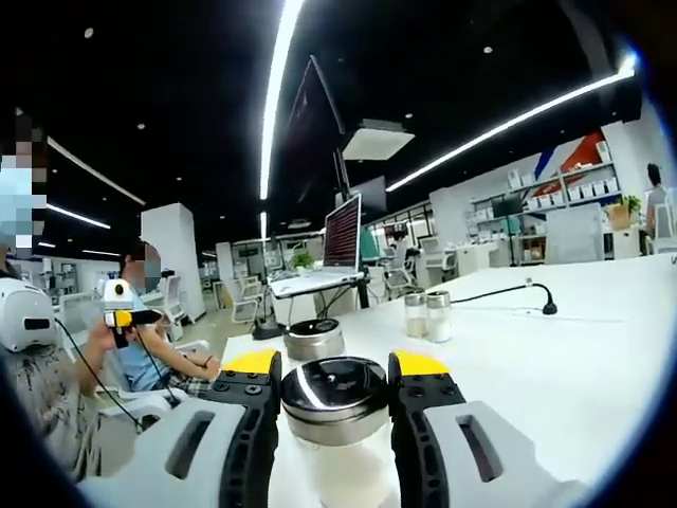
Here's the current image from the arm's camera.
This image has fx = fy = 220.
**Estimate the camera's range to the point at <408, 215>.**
Around 560.5 cm.

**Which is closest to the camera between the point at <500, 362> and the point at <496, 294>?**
The point at <500, 362>.

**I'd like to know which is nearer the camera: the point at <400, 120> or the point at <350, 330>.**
The point at <350, 330>.

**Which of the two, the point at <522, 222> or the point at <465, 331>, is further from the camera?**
The point at <522, 222>.

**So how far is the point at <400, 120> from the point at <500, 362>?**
Around 353.7 cm.

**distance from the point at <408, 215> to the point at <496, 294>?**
Around 539.9 cm.

